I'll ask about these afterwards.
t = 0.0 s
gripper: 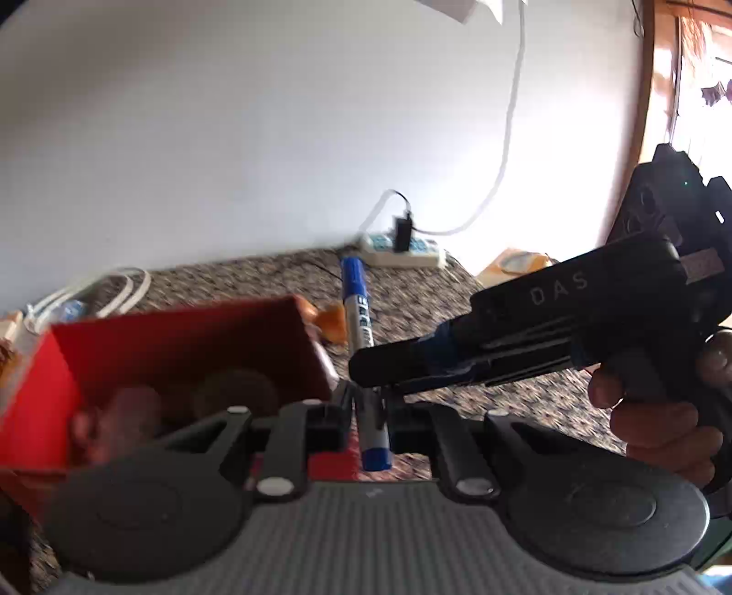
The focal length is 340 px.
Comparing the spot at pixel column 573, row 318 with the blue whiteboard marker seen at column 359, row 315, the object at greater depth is the blue whiteboard marker seen at column 359, row 315.
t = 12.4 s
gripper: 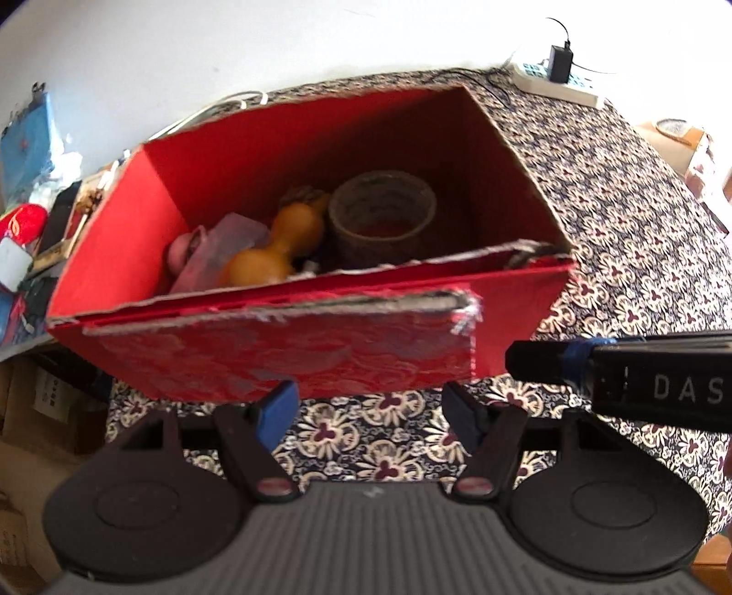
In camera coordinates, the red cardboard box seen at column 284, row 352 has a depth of sixteen centimetres.
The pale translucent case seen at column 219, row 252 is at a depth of twenty-five centimetres.
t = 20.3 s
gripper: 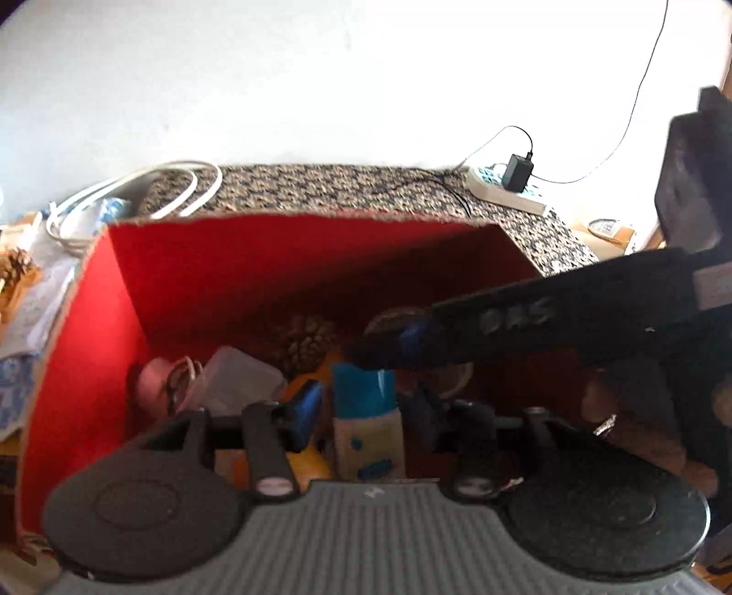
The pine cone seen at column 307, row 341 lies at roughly twenty-four centimetres from the camera.
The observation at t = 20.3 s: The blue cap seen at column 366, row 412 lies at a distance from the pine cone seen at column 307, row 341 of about eight centimetres.
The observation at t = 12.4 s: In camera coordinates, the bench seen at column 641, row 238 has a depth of twenty-nine centimetres.
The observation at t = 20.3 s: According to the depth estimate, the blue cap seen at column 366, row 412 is nineteen centimetres from the camera.
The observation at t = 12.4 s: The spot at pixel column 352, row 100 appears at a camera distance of twenty-three centimetres.
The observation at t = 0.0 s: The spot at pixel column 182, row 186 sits fifty-six centimetres from the camera.
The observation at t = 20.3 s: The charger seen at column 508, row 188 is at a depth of fifty-seven centimetres.
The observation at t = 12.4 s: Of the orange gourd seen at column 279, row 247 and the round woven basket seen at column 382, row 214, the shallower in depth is the orange gourd.
